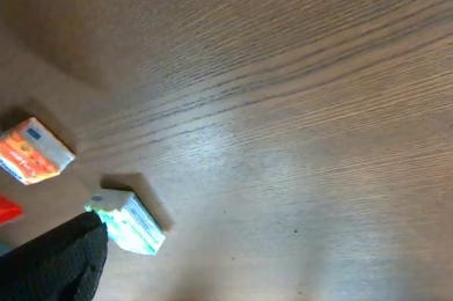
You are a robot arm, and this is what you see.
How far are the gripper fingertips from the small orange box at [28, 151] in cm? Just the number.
32.9
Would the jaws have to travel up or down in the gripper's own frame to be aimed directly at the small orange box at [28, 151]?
down
